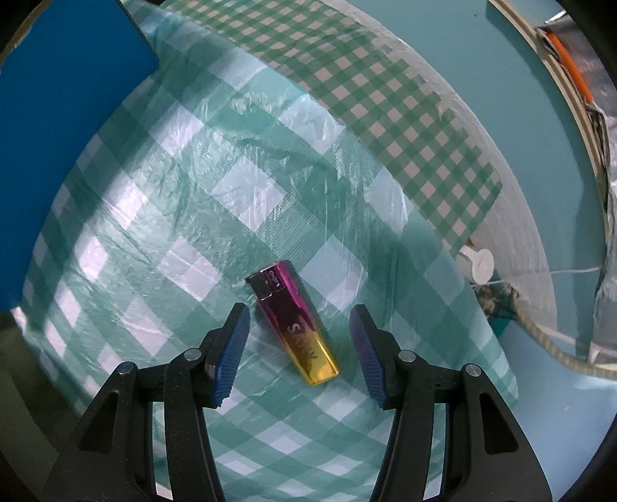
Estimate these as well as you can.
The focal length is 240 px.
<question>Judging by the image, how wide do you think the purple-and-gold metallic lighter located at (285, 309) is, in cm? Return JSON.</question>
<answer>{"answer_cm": 2.2}</answer>
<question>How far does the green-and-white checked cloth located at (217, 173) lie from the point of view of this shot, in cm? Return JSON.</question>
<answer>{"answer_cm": 12.9}</answer>
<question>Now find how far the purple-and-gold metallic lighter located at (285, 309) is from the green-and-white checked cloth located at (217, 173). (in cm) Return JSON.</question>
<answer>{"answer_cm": 8.7}</answer>
